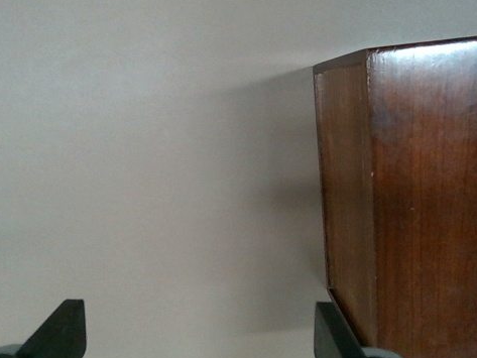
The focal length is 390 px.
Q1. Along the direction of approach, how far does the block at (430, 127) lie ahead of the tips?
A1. 19.9 cm

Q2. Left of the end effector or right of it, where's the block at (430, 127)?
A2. right

